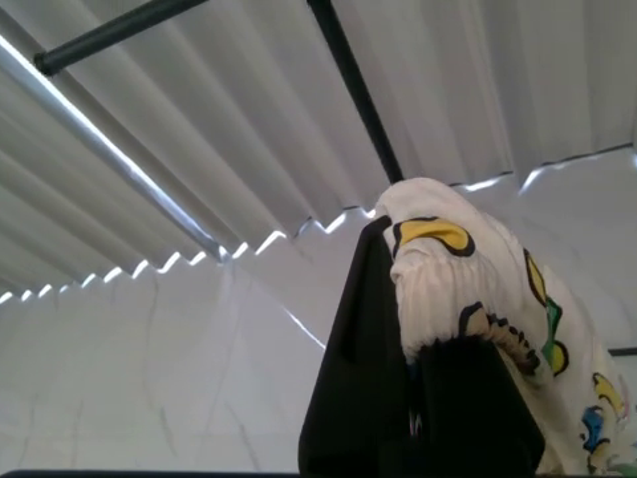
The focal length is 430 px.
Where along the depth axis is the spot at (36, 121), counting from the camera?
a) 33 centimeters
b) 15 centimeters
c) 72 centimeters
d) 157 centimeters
d)
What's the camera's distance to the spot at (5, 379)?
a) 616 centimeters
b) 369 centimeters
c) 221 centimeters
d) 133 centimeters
c)
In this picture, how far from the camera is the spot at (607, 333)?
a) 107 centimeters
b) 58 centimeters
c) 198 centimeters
a)
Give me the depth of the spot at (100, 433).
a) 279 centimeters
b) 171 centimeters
b)
